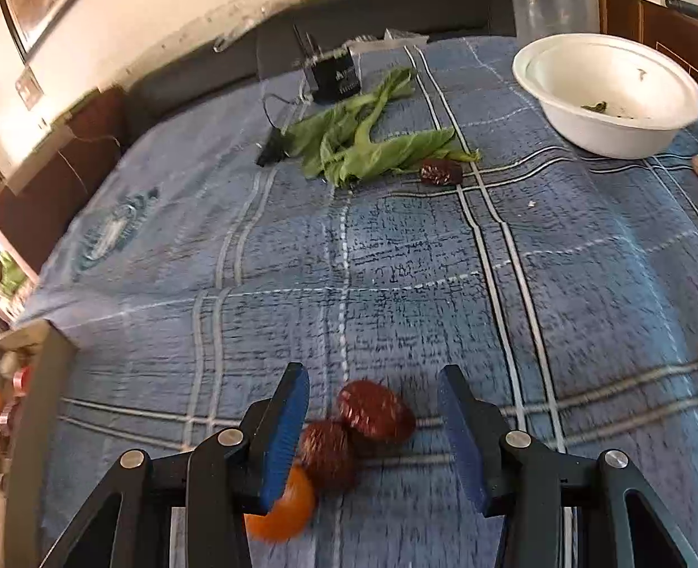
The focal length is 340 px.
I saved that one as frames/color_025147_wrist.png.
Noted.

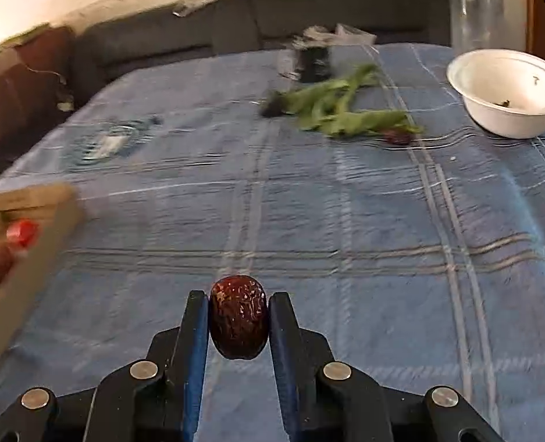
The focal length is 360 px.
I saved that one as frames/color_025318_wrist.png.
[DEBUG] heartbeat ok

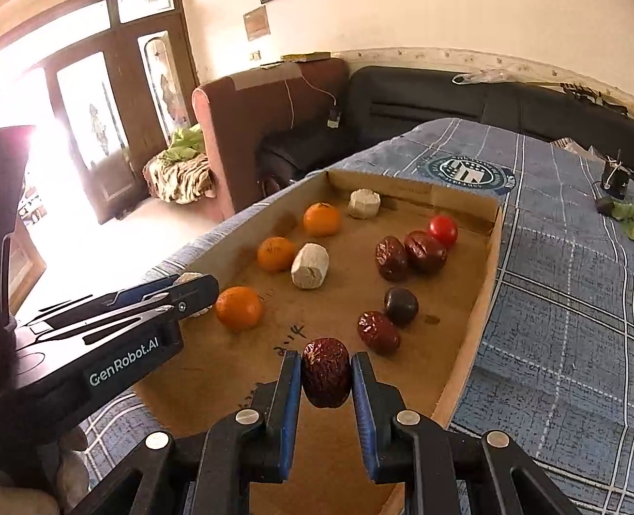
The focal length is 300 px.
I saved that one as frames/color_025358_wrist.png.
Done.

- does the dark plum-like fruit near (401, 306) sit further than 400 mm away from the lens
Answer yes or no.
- no
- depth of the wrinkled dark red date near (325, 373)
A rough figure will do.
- roughly 109 mm
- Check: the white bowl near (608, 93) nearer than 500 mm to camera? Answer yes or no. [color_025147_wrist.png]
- yes
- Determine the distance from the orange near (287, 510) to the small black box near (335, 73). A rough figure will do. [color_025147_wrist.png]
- roughly 382 mm
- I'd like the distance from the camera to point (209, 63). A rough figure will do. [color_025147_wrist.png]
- roughly 1074 mm
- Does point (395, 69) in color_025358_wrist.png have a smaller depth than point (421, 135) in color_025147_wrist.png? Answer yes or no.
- no
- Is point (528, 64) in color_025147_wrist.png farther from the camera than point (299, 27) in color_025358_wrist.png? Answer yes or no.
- no
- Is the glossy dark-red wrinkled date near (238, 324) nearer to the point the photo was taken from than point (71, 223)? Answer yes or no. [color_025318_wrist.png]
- yes
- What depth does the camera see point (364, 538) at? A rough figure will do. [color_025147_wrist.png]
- roughly 103 mm
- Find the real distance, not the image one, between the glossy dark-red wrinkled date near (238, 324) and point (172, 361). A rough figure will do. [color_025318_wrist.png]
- roughly 34 mm
